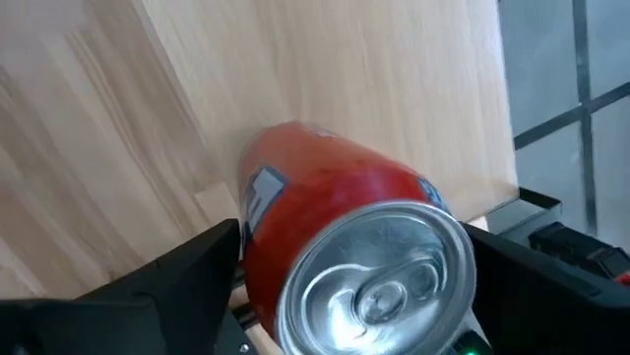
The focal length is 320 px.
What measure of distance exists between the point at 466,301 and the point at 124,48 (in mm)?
316

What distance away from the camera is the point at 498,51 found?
0.209 m

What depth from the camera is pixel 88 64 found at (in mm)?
269

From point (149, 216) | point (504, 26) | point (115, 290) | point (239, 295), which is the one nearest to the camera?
point (115, 290)

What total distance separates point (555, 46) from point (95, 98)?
5.794ft

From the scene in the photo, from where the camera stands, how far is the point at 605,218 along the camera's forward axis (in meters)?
1.872

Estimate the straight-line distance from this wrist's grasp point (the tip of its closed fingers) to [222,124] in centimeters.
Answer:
10.2

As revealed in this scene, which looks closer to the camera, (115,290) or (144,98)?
(115,290)

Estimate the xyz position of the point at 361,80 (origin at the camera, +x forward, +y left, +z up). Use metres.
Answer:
(0.187, -0.024, 0.057)

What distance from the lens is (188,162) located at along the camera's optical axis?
31.4 cm

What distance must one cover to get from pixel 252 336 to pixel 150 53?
0.316 metres

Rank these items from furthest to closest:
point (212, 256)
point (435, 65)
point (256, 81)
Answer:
point (435, 65) > point (256, 81) > point (212, 256)

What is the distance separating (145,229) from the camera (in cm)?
32.0

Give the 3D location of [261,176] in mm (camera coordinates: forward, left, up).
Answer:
(112, 21, 1)

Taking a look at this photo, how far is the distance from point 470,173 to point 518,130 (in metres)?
1.522

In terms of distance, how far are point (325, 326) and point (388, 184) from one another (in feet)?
0.128

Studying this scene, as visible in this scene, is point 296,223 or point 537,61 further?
point 537,61

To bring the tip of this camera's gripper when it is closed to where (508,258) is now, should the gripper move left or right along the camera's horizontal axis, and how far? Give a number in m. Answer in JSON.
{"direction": "right", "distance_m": 0.035}

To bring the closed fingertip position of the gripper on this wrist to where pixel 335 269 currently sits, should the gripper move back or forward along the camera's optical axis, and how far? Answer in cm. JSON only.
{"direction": "back", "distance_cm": 3.2}

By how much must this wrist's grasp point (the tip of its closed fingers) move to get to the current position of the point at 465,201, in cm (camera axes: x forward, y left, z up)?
(12.4, -9.5, 0.1)

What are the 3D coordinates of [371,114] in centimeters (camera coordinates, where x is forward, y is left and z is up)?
(19.4, -3.0, 3.8)

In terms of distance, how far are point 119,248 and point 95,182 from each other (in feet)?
0.233

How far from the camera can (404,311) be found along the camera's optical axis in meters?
0.087

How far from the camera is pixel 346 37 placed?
0.582 feet

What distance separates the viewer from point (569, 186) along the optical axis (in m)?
1.705

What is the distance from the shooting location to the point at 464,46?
0.655 ft

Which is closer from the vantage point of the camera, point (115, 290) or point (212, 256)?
point (115, 290)
